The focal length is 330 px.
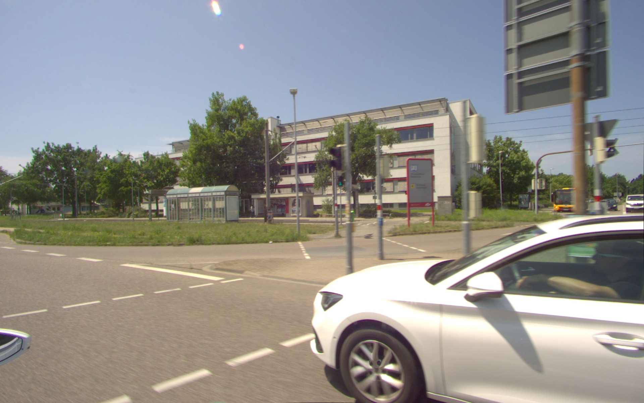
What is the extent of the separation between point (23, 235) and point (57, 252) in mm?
9578

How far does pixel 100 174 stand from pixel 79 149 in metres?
7.86

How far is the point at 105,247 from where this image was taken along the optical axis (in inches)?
598

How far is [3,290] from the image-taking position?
6561 millimetres

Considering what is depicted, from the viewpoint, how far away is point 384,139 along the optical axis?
34.3 meters

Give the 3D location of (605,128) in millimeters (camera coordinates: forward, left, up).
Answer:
(8368, -7186, 1923)

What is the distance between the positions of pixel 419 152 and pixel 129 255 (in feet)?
122

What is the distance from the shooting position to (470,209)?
6.45 metres

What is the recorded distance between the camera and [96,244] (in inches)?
643

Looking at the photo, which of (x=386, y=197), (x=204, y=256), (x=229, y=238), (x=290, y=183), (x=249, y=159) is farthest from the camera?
(x=290, y=183)

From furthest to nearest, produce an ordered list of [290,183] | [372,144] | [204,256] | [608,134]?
1. [290,183]
2. [372,144]
3. [204,256]
4. [608,134]

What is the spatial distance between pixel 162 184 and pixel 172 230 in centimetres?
3347

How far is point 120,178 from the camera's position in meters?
53.9

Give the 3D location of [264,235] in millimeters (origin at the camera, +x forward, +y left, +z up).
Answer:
(16232, 2877, -1326)

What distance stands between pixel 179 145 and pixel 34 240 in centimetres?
5525

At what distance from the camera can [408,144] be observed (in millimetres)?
43126

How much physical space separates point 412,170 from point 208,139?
29906 millimetres

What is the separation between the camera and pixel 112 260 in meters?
10.5

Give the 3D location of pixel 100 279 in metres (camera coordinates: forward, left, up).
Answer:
(7.57, 5.11, -1.59)

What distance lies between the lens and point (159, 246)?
15.2 meters

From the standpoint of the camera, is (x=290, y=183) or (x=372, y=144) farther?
(x=290, y=183)

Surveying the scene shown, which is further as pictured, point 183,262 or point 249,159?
point 249,159

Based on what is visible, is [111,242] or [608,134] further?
[111,242]
